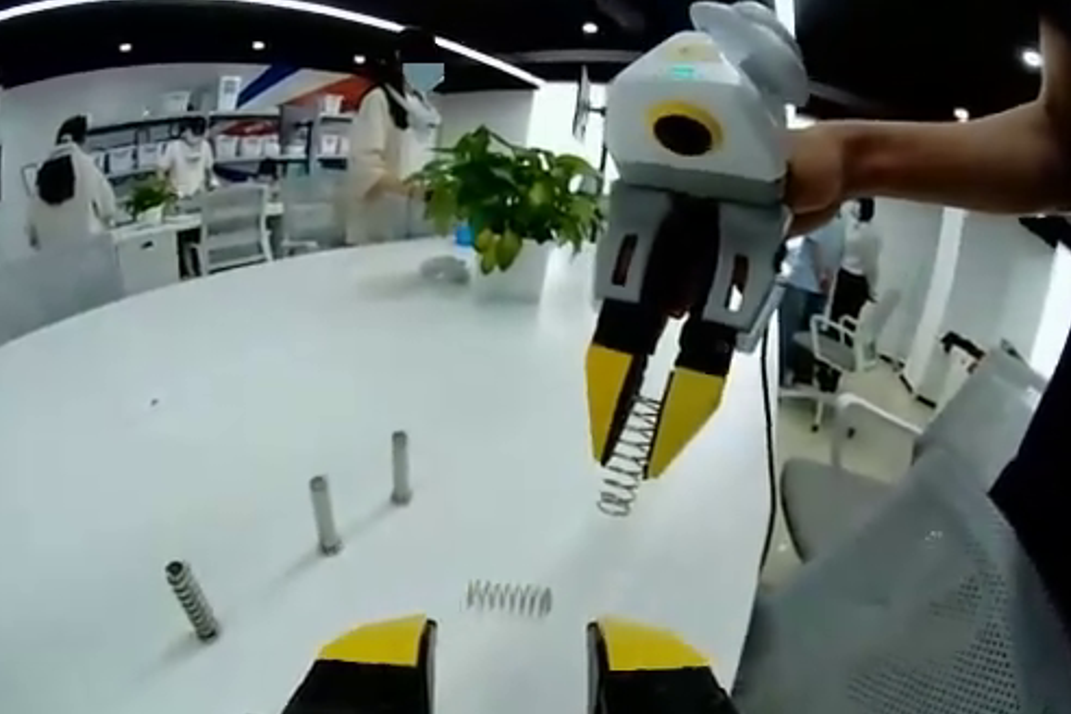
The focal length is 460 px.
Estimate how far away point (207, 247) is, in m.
2.292
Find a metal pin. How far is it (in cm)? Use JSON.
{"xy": [329, 543], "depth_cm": 27.7}
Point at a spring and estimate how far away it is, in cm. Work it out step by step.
Location: (527, 599)
Endpoints: (466, 593), (551, 602)
Size in pixels = sqrt((551 - 466)^2 + (602 - 593)^2) = 85 px
Actual size: about 5.3 cm
Distance = focal length * actual size / size in pixels = 460 * 5.3 / 85 = 28.7 cm
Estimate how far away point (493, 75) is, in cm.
500.0
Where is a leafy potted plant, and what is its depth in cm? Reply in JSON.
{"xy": [523, 201], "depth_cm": 74.3}
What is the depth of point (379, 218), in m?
1.427
